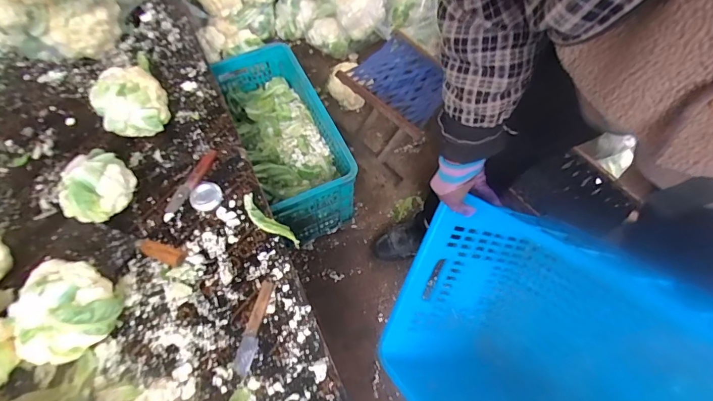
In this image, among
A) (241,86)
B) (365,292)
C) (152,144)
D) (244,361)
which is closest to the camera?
(244,361)

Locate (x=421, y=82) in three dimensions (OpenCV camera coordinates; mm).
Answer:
(191, -344, 1176)

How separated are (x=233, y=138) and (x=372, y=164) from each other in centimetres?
52.0

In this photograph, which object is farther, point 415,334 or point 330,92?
point 330,92

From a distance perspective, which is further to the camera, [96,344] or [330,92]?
[330,92]

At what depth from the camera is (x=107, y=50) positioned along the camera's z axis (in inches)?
45.43

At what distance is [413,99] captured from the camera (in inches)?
45.48

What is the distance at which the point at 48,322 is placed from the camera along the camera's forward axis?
64.9 cm

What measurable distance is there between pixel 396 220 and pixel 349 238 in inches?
6.36

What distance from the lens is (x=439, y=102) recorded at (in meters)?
1.144

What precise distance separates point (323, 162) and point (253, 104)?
343 mm

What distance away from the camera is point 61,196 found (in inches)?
31.18

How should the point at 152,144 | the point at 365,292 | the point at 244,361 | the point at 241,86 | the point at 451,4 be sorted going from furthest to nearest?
the point at 241,86, the point at 365,292, the point at 152,144, the point at 244,361, the point at 451,4

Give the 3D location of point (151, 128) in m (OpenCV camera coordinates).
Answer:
(-0.486, -0.171, 0.957)

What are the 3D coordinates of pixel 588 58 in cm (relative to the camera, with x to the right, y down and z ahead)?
(17.3, -10.6, 30.1)

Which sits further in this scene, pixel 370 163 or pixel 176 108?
pixel 370 163

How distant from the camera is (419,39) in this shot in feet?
4.208

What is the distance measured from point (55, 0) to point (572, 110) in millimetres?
1217

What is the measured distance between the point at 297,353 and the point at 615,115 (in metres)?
0.623

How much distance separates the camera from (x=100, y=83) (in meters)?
0.903

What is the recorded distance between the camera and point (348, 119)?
58.01 inches

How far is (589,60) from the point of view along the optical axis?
30.0 cm

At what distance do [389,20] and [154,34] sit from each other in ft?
2.537
